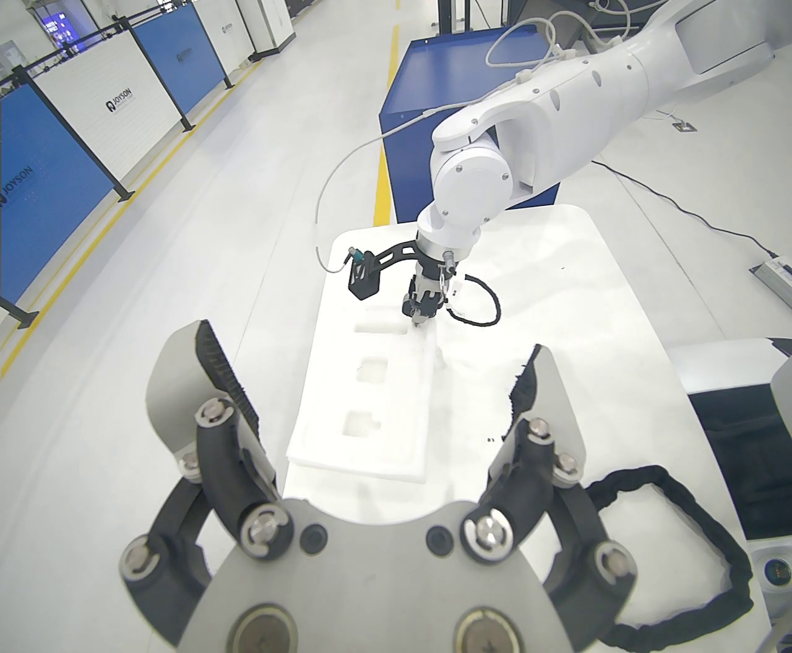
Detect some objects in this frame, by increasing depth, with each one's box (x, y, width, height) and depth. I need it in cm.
- white foam tray: [286, 263, 150, 219], 45.7 cm
- white partition panel: [35, 32, 145, 147], 256.2 cm
- blue partition panel: [134, 4, 90, 110], 319.9 cm
- white partition panel: [193, 0, 61, 74], 390.9 cm

